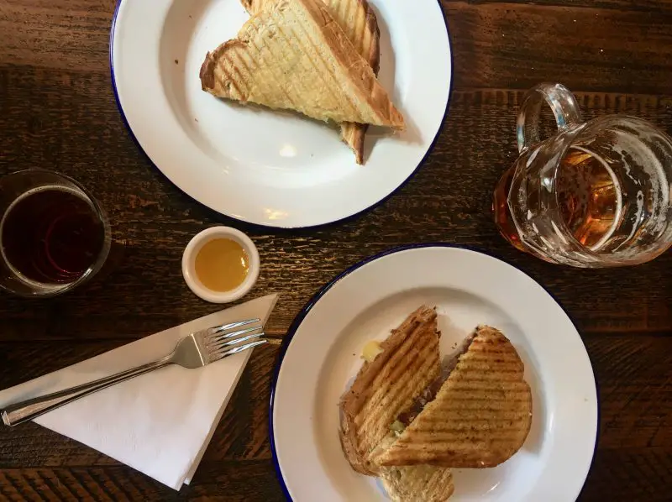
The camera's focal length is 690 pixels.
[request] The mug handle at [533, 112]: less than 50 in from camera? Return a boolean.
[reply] true
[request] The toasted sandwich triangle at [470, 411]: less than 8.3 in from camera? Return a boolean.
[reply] false
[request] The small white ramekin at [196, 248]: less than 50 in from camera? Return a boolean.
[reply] true
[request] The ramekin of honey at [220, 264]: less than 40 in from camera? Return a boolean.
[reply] true
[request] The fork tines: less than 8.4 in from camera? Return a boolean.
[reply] false
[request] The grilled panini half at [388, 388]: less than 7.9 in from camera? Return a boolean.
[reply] false
